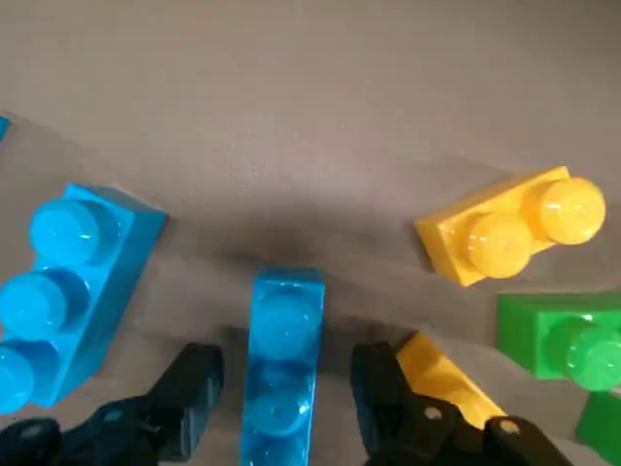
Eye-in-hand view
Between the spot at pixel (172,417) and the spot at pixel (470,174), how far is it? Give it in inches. Close to 6.9 in.
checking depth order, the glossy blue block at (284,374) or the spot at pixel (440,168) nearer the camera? Looks like the glossy blue block at (284,374).
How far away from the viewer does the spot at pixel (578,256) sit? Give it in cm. Maybe 20.2 cm.
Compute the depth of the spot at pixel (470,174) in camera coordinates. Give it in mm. Its depth is about 198 mm.
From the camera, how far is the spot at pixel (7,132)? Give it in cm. Around 19.0 cm.
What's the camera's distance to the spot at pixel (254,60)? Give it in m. Close to 0.191 m.
